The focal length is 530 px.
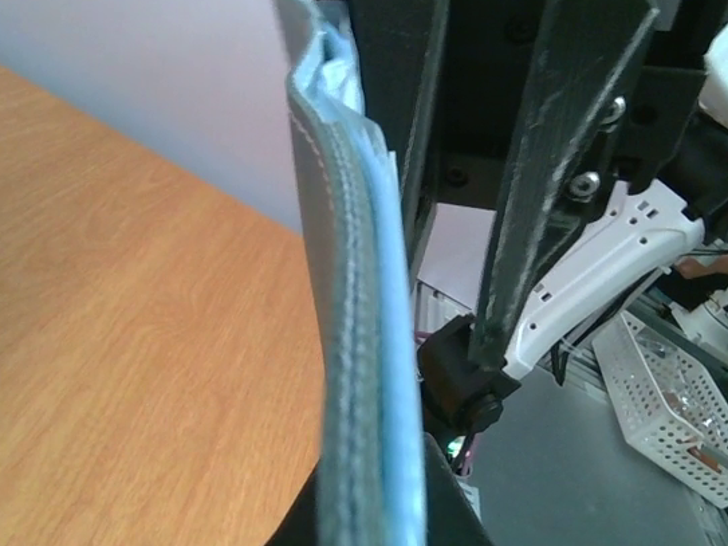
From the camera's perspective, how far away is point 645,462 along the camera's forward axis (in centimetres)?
74.3

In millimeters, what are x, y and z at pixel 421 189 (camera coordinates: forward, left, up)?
(129, -14, 20)

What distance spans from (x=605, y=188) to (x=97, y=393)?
1.291 ft

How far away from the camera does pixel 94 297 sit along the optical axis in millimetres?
471

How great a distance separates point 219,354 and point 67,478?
169 mm

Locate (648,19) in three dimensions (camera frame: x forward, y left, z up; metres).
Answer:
(0.102, -0.057, 0.050)

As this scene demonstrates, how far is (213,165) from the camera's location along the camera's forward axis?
73.2 cm

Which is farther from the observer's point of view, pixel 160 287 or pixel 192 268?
pixel 192 268

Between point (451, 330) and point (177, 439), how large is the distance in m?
0.244

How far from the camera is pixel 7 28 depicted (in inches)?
26.54

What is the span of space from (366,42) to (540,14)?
0.041 m

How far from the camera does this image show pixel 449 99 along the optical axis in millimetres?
141

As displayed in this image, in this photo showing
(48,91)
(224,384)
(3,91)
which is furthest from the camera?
(48,91)

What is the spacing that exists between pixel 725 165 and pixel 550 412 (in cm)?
42.9

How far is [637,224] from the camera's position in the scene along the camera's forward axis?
1.342 ft

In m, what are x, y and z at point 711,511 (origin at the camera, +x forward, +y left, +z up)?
(0.729, -0.498, -0.342)

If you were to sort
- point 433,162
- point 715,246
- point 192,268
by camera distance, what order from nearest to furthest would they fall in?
point 433,162 → point 715,246 → point 192,268

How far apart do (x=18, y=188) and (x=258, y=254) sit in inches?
9.96

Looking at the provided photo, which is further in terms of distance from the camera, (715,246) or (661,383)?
(661,383)

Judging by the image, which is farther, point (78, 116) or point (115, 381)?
point (78, 116)

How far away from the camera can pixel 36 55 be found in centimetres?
68.7

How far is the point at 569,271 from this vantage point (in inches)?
16.88

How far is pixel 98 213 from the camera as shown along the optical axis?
1.818 ft
